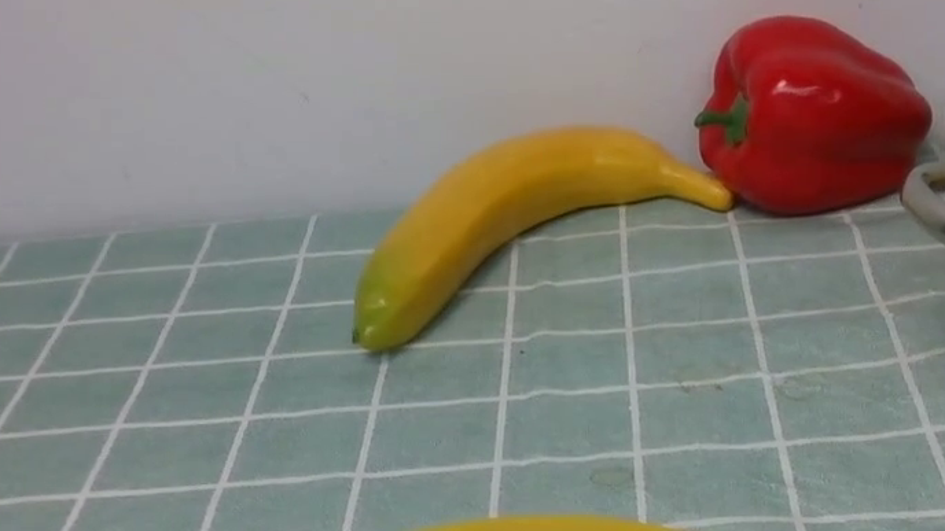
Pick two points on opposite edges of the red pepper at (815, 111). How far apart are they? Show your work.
Real span ≈ 7.6 cm
Edges: (766, 210), (852, 38)
Apparent span = sqrt((852 - 766)^2 + (210 - 38)^2) = 192 px
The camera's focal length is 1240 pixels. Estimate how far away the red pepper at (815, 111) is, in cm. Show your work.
Distance = focal length * real span / apparent span = 1240 * 7.6 / 192 = 49.1 cm
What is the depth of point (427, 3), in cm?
52.9
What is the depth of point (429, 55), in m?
0.543
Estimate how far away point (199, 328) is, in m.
0.507
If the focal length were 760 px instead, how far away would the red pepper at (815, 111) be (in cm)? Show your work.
Distance = focal length * real span / apparent span = 760 * 7.6 / 192 = 30.1 cm
